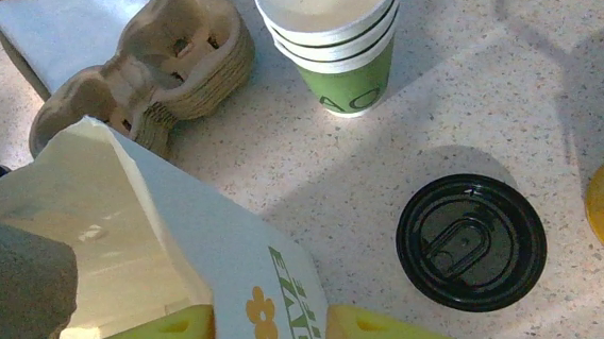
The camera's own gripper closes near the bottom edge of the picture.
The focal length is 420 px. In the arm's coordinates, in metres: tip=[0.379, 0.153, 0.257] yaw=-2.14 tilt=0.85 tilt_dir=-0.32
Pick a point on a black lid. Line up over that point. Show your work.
Black lid: at (470, 235)
Going straight down, the gripper lands at: (360, 324)
Error right in the picture ≈ 0.082 m
Error up in the picture ≈ 0.057 m
Picture right, in the arm's axes = (cos(yaw), sin(yaw)) = (cos(-2.14), sin(-2.14)) = (-0.539, -0.842)
Picture up, in the arm's axes = (-sin(yaw), cos(yaw)) = (0.842, -0.539)
Move = error right × picture right + error up × picture up = 0.082 × (-0.539, -0.842) + 0.057 × (0.842, -0.539) = (0.004, -0.100) m
Goal = tip + move = (0.379, 0.153) + (0.004, -0.100) = (0.383, 0.053) m
Distance to move = √(0.004² + (-0.100)²) = 0.100 m
Lined up to begin with (within 0.02 m)? 0.100 ≥ 0.02, so no
